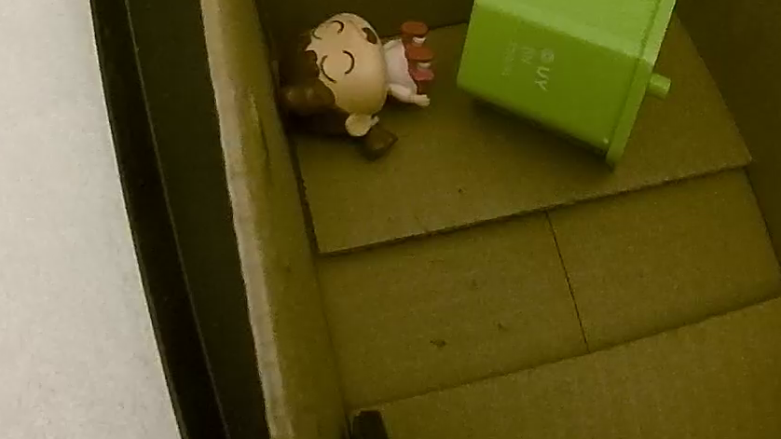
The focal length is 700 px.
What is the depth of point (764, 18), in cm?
16.8
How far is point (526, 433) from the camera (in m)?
0.176
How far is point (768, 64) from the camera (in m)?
0.173
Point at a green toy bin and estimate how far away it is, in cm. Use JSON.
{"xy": [563, 37], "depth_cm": 16.0}
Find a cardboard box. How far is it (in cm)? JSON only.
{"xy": [775, 319], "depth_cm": 17.7}
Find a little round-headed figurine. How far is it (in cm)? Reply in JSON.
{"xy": [340, 75], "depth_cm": 18.5}
